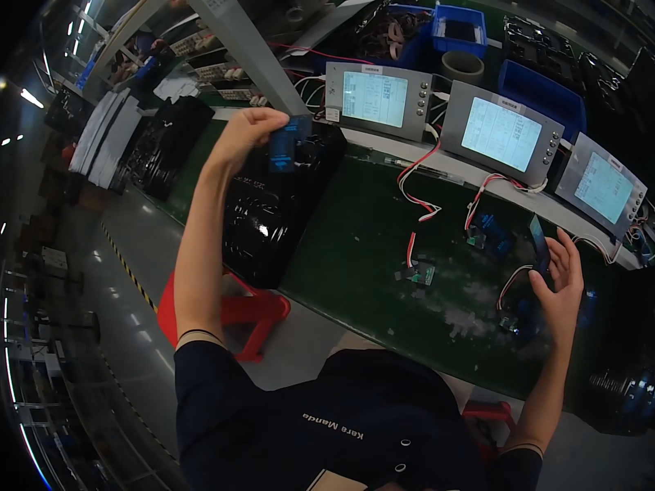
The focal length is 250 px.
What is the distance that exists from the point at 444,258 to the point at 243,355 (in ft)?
3.36

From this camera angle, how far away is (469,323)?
1.055 feet

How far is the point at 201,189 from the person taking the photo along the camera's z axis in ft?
0.97

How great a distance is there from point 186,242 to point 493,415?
1082mm

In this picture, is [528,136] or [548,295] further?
[528,136]

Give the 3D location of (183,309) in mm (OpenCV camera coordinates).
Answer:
(-199, 86, 296)

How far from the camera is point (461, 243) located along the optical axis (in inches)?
13.74

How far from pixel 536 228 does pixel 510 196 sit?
122 millimetres

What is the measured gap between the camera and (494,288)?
31.8 cm

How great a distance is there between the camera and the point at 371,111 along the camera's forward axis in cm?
38.8

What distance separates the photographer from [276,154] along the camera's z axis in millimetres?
318

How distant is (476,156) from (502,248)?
0.509 ft

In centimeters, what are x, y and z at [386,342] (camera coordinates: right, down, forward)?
(8.7, 14.9, 35.6)

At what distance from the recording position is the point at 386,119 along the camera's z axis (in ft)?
1.25

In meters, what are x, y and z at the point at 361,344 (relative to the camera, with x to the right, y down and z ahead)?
(0.075, 0.231, 0.549)

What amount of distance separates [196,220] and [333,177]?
24.7cm

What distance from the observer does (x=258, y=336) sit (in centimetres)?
107.7

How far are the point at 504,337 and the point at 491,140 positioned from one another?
0.31 meters

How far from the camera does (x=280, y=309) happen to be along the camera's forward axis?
120.5 cm
